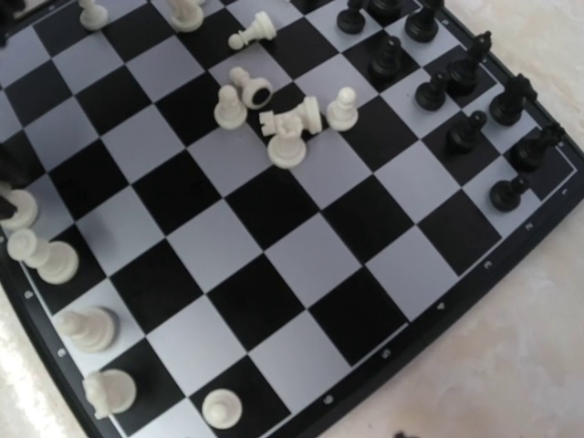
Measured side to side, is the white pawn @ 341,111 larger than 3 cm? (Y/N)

N

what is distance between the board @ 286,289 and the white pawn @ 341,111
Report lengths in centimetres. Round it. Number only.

9

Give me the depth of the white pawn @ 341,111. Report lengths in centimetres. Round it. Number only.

22

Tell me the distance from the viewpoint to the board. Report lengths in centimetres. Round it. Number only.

20

